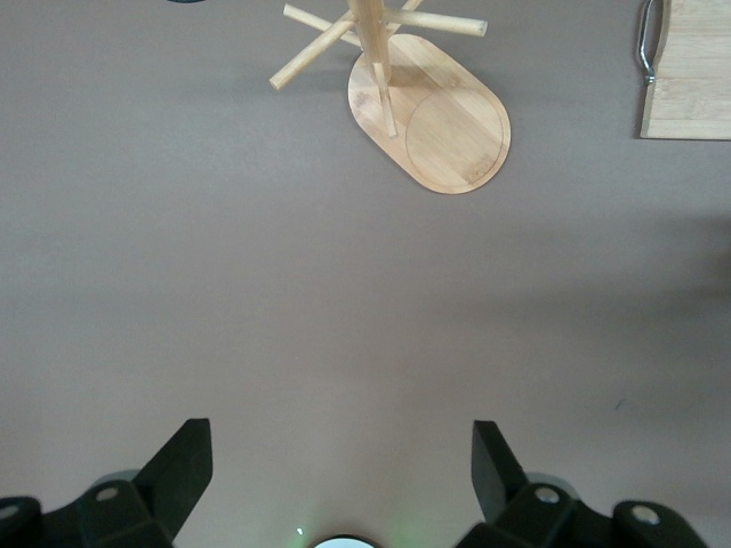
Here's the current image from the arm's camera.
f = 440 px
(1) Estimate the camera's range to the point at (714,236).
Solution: It's roughly 56.1 cm from the lens.
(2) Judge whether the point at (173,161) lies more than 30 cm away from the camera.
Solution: yes
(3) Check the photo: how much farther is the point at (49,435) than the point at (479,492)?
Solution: 55.0 cm behind.
